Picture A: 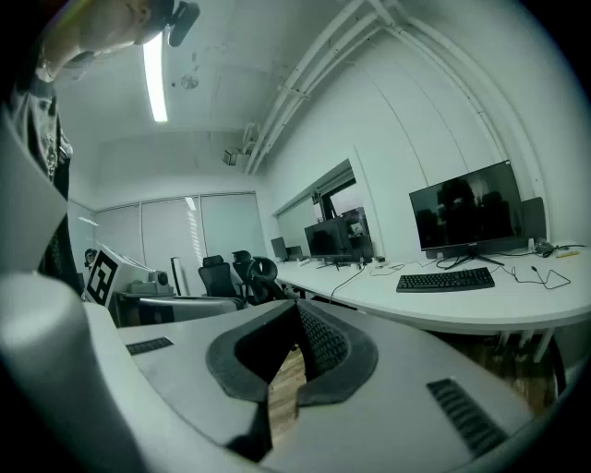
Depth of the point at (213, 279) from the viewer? 6.7 feet
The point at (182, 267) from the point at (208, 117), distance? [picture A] 9.5 feet
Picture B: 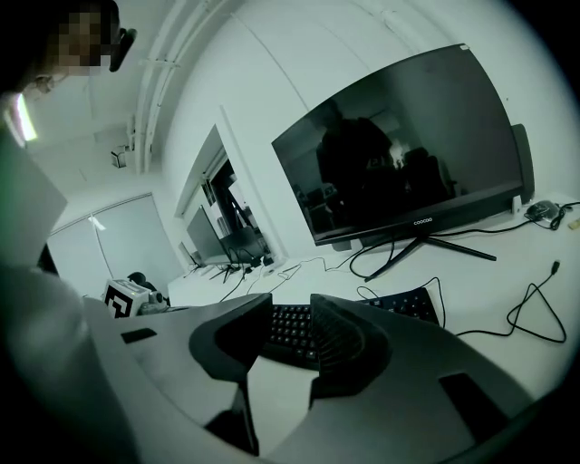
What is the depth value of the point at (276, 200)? 2.4 feet
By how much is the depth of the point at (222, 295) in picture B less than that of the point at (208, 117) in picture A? 4.5 feet
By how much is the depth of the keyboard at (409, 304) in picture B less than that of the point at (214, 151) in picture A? 8.2 feet
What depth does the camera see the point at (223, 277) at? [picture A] 7.2 feet
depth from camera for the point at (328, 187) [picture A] 5.9 feet
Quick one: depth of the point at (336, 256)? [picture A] 4.2 feet
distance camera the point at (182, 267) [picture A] 7.1 feet
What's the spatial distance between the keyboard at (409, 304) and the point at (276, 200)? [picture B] 2.3 feet
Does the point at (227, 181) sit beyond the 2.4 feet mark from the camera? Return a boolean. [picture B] true
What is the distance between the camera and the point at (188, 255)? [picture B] 5.7 feet
